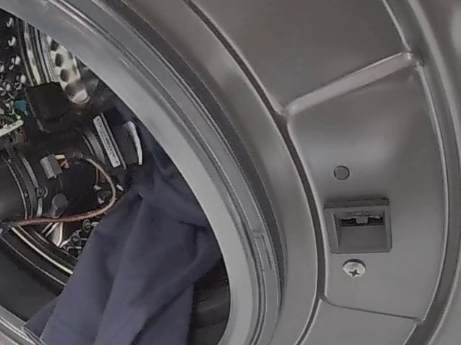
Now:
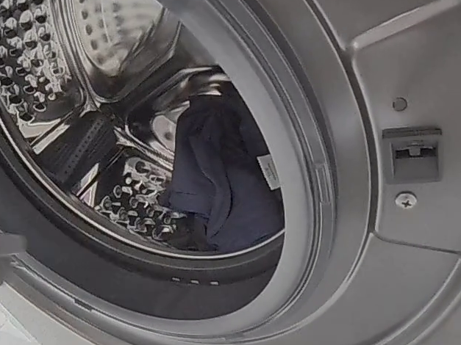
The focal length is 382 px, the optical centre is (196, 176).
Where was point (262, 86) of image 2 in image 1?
[194, 155]
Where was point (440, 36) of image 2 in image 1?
[384, 101]
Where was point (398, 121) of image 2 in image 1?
[341, 190]
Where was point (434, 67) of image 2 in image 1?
[379, 136]
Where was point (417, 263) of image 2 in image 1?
[370, 328]
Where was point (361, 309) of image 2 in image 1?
out of view
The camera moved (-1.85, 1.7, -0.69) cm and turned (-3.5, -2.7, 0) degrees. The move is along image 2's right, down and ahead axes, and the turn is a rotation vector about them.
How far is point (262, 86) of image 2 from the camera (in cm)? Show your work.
Match in image 1: (194, 155)
Lens distortion: small
Corrected for the turn = (194, 155) rotated by (3.5, 2.7, 0) degrees = (212, 131)
Disparity in x = 212 - 262 = -50 px
Pixels from centre = 212 - 196 = 16 px
Depth = (focal length * move right - pixels from centre * move ahead) / disparity = (382 * (-1.85) - 16 * (-0.69)) / (-50) = (-706.7 - (-11.04)) / (-50) = -695.66 / (-50) = 13.9 cm
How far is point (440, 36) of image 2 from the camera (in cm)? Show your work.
Match in image 1: (384, 101)
Lens distortion: too large to triangulate
Estimated depth ≈ 10.2 cm
